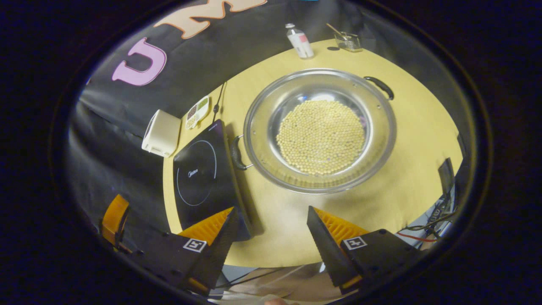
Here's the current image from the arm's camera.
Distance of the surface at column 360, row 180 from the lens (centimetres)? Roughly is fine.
16 centimetres.
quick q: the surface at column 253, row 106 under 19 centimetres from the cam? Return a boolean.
False
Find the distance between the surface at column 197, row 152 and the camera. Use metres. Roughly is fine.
0.36 metres.
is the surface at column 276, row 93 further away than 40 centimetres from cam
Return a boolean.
False
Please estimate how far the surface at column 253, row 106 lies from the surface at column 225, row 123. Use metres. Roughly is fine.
0.19 metres.
